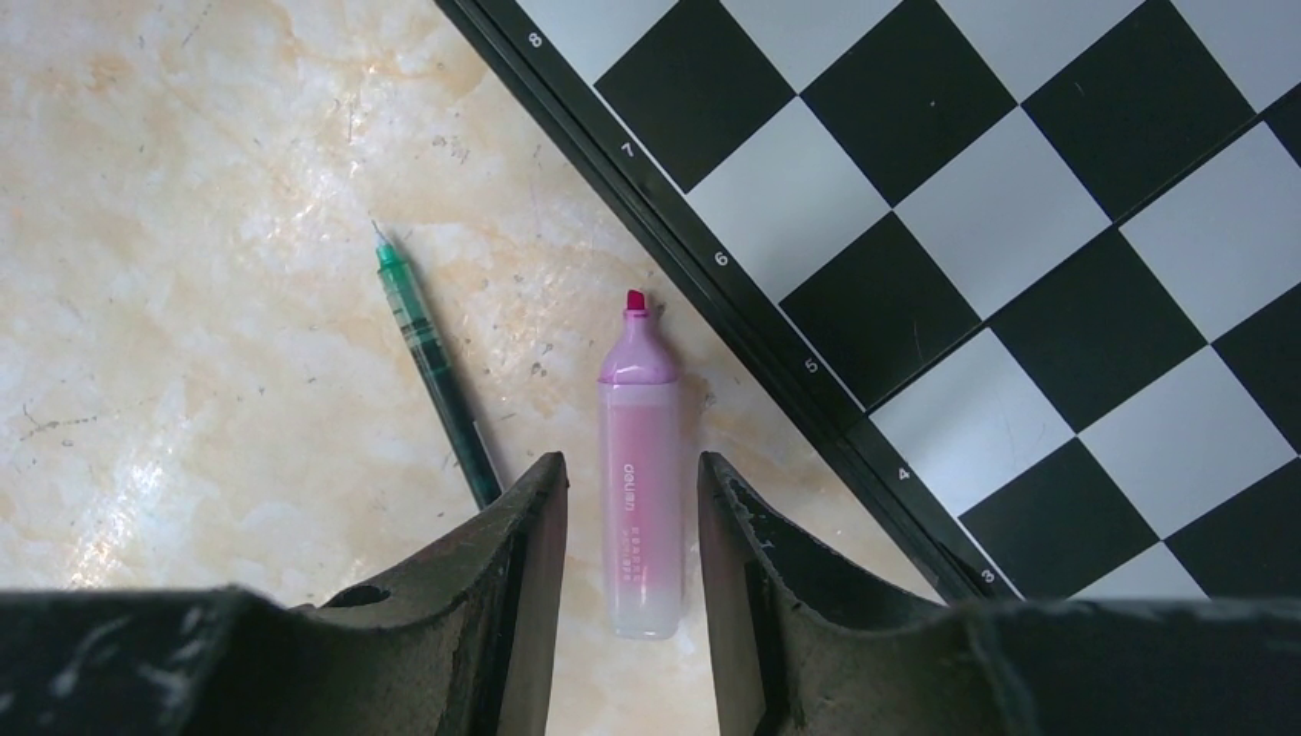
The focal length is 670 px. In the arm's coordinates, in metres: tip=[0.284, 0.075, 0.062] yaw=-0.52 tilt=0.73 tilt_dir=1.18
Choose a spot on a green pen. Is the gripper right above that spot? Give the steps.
Green pen: at (395, 275)
Where the gripper would land: (651, 425)
Offset right in the image ≈ -0.075 m
Offset up in the image ≈ 0.041 m
Image right, in the arm's axes = (cos(yaw), sin(yaw)) = (cos(-0.52), sin(-0.52)) = (0.868, -0.497)
Image up, in the arm's axes = (-sin(yaw), cos(yaw)) = (0.497, 0.868)
Move = offset right × image right + offset up × image up = -0.075 × (0.868, -0.497) + 0.041 × (0.497, 0.868) = (-0.045, 0.073) m
Goal = tip + move = (0.284, 0.075) + (-0.045, 0.073) = (0.239, 0.148) m
Distance to move = √((-0.045)² + 0.073²) = 0.086 m
Lined up (within 0.02 m)? 0.086 ≥ 0.02, so no
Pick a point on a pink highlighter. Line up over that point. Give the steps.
Pink highlighter: at (638, 374)
Where the gripper would land: (651, 425)
Offset right in the image ≈ -0.003 m
Offset up in the image ≈ 0.014 m
Image right, in the arm's axes = (cos(yaw), sin(yaw)) = (cos(-0.52), sin(-0.52)) = (0.868, -0.497)
Image up, in the arm's axes = (-sin(yaw), cos(yaw)) = (0.497, 0.868)
Move = offset right × image right + offset up × image up = -0.003 × (0.868, -0.497) + 0.014 × (0.497, 0.868) = (0.004, 0.014) m
Goal = tip + move = (0.284, 0.075) + (0.004, 0.014) = (0.288, 0.089) m
Distance to move = √(0.004² + 0.014²) = 0.015 m
Lined up already (within 0.02 m)? 0.015 < 0.02, so yes
